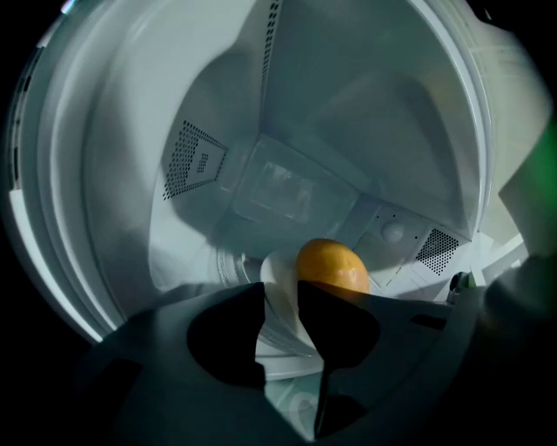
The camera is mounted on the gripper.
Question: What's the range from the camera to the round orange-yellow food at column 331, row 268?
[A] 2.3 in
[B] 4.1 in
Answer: B

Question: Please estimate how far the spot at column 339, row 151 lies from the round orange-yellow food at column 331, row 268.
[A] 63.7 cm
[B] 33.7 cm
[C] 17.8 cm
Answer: C

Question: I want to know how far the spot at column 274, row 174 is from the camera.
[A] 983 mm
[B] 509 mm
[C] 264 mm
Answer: C

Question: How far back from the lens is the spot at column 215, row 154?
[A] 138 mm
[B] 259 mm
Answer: A

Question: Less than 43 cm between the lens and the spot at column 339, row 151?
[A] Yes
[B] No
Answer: A

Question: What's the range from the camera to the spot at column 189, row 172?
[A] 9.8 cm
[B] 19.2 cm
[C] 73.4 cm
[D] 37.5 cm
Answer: A

